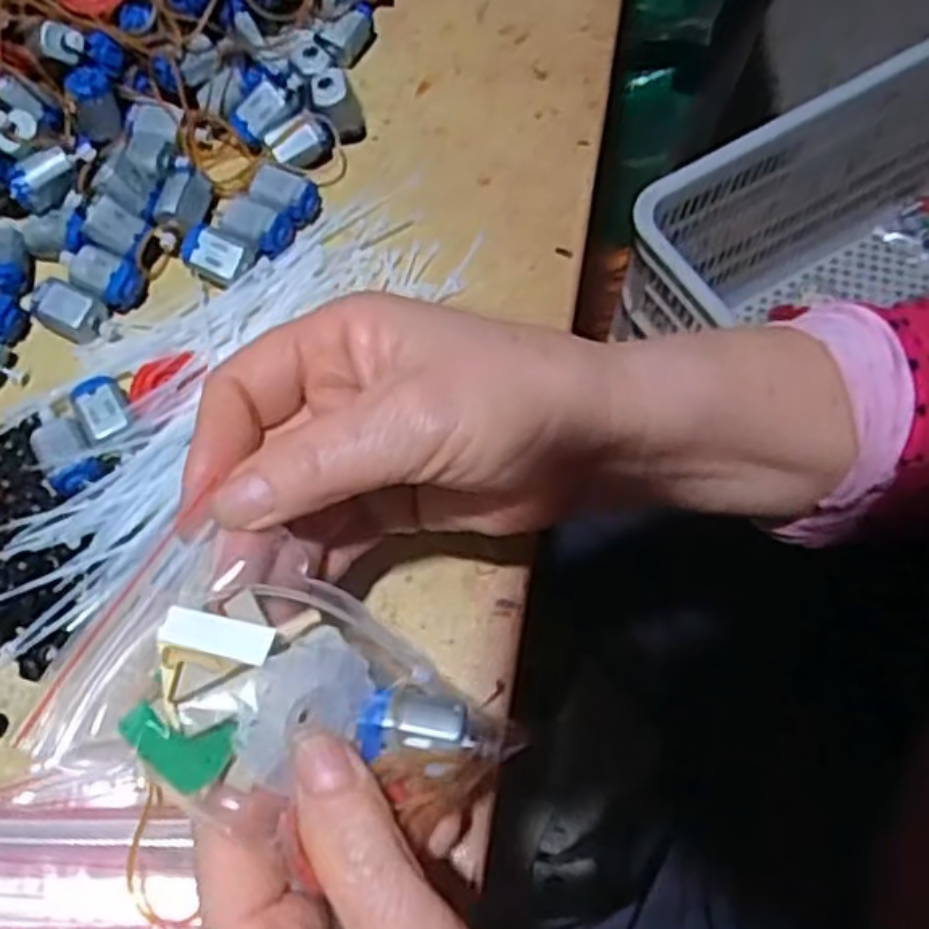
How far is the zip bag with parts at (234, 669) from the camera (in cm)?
23.9
